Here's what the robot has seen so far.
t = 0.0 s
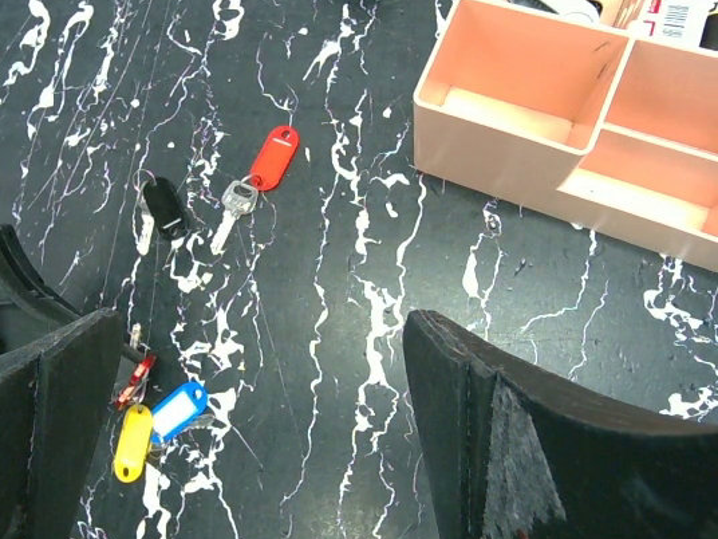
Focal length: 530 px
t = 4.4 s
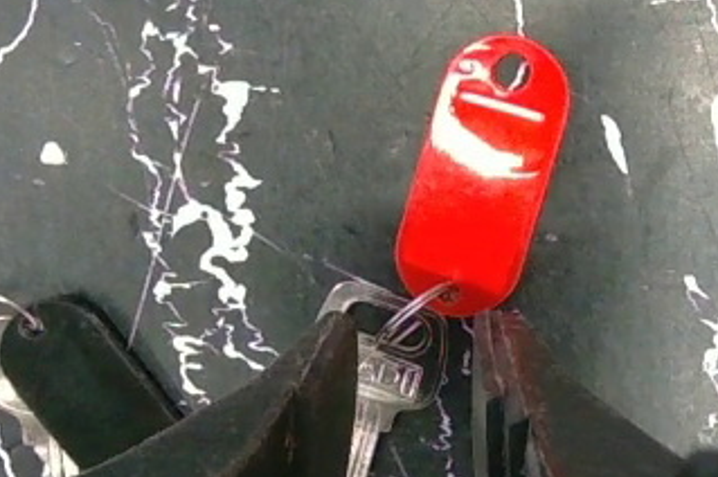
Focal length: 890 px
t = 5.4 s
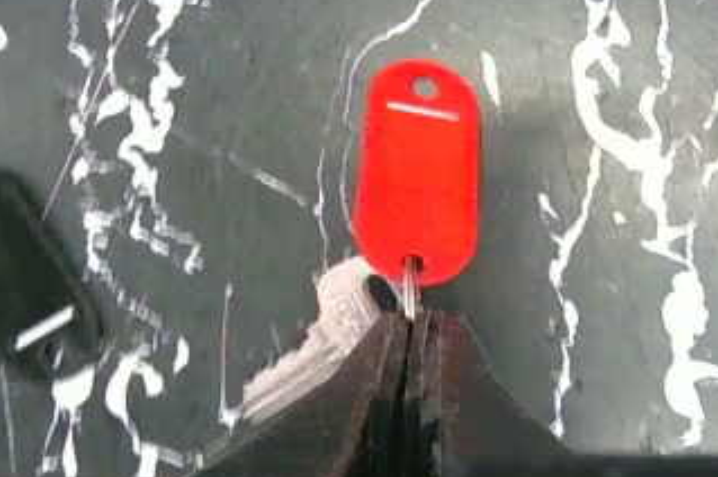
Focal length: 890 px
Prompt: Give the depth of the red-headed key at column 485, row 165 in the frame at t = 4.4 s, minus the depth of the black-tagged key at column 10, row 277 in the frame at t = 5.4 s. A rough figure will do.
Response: -3 centimeters

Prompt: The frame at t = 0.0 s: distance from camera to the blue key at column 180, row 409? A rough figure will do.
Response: 34 centimeters

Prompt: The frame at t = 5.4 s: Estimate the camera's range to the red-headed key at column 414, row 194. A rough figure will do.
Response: 15 centimeters

